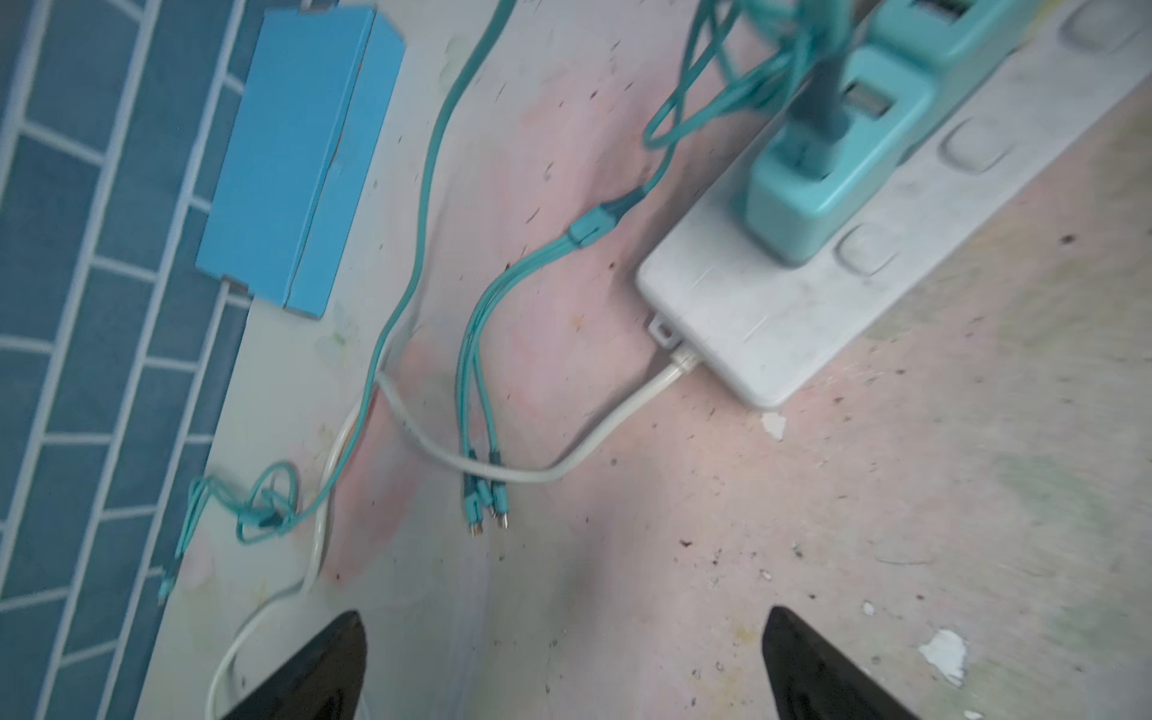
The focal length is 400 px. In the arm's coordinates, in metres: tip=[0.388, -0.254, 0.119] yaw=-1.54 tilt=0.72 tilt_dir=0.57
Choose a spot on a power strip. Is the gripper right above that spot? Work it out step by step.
Power strip: at (765, 318)
Spot straight below the gripper: (654, 531)
Gap right in the picture ~ 0.051 m
Gap up in the picture ~ 0.081 m
Picture right, in the arm's axes = (cos(yaw), sin(yaw)) = (cos(-1.54), sin(-1.54)) = (0.031, -1.000)
Picture up, in the arm's axes = (-sin(yaw), cos(yaw)) = (1.000, 0.031)
Move = gap right * picture right + gap up * picture up = 0.051 * (0.031, -1.000) + 0.081 * (1.000, 0.031) = (0.083, -0.048) m
New position = tip + move = (0.388, -0.254) + (0.083, -0.048) = (0.471, -0.302) m
Distance to move = sqrt(0.083**2 + (-0.048)**2) = 0.096 m
Lined up (within 0.02 m)? 0.096 >= 0.02, so no
